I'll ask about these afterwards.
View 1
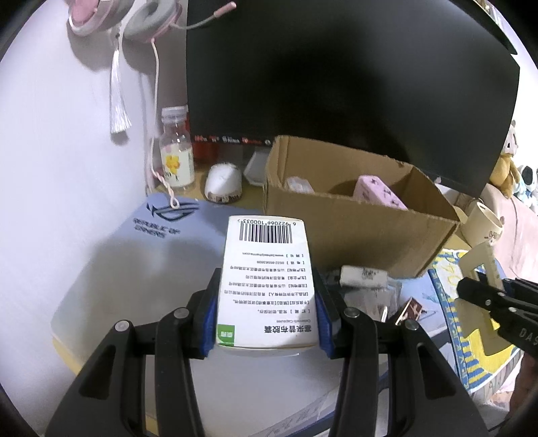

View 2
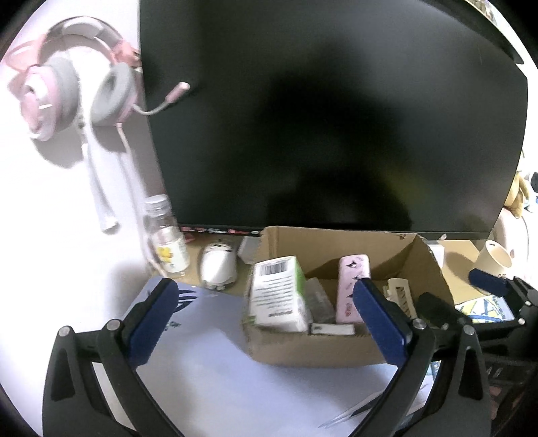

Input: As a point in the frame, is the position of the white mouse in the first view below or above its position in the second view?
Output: above
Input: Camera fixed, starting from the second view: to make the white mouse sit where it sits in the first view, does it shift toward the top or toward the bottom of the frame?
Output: toward the top
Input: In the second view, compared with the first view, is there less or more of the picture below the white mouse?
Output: less
